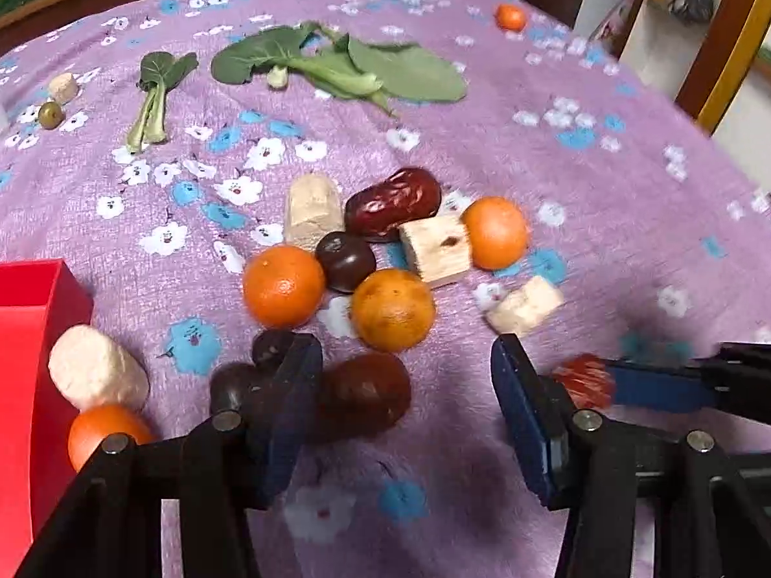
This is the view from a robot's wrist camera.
If a cloth were dragged sideways across the view toward the left, which would be the final one it met, the orange at <392, 306> or the small dark round fruit at <269, 350>?
the small dark round fruit

Suppose the picture is mirrored top-to-bottom. Is the orange at <392, 306> then to the left or right of the small dark round fruit at <269, 350>?
right

